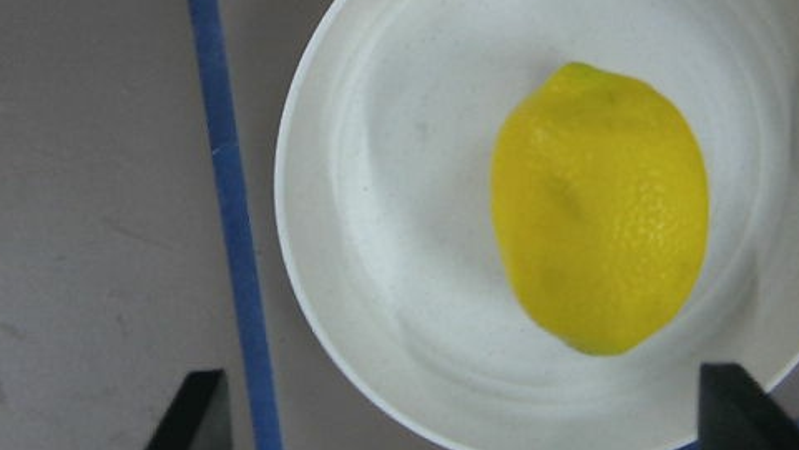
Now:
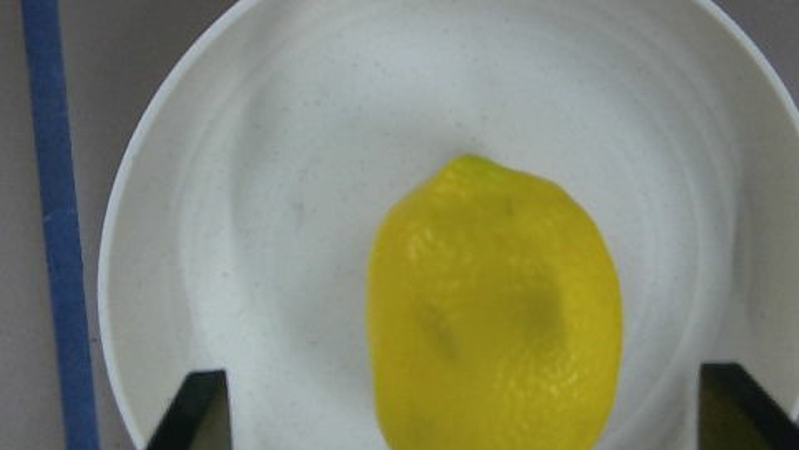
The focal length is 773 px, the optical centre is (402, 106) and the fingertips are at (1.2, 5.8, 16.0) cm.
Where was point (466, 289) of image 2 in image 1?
[585, 162]
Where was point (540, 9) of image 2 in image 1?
out of view
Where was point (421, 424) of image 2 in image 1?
[553, 274]
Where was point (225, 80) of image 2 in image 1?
[359, 26]
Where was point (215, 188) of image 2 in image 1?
[353, 116]
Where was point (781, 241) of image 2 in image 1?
out of view
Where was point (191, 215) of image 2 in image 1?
[336, 139]
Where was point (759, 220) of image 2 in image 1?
out of view
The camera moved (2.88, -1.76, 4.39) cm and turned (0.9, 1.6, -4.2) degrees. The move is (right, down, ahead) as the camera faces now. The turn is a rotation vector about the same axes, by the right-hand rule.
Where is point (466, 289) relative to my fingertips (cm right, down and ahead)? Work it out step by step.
Same point in image 1: (585, 162)
Lens distortion: small
Corrected for the turn = (585, 162) rotated by (-0.9, -1.6, 4.2) degrees = (558, 186)
Disparity in y = 186 - 289 = -103 px
Pixels from centre = 186 - 106 = 80 px
Depth = (focal length * move down - pixels from centre * move ahead) / disparity = (773 * (-1.76) - 80 * 4.39) / (-103) = (-1360.48 - 351.2) / (-103) = -1711.68 / (-103) = 16.6 cm
Right of the camera = (x - centre x) * depth / focal length = (466 - 402) * 16.6 / 773 = 1.4 cm
Down from the camera = (y - centre y) * depth / focal length = (289 - 106) * 16.6 / 773 = 3.9 cm
From the fingertips = (right, down, depth) - fingertips = (1.4, 3.9, 16.6) - (1.2, 5.8, 16.0) = (0.2, -1.9, 0.6) cm
Between the fingers? maybe
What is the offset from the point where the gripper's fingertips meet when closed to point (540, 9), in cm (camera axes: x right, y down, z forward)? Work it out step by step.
Same point in image 1: out of view, so can't triangulate
Estimated depth: about 21.6 cm
Right of the camera = (x - centre x) * depth / focal length = (540 - 402) * 21.6 / 773 = 3.9 cm
Down from the camera = (y - centre y) * depth / focal length = (9 - 106) * 21.6 / 773 = -2.7 cm
From the fingertips = (right, down, depth) - fingertips = (3.9, -2.7, 21.6) - (1.2, 5.8, 16.0) = (2.7, -8.5, 5.6) cm
Between the fingers? no
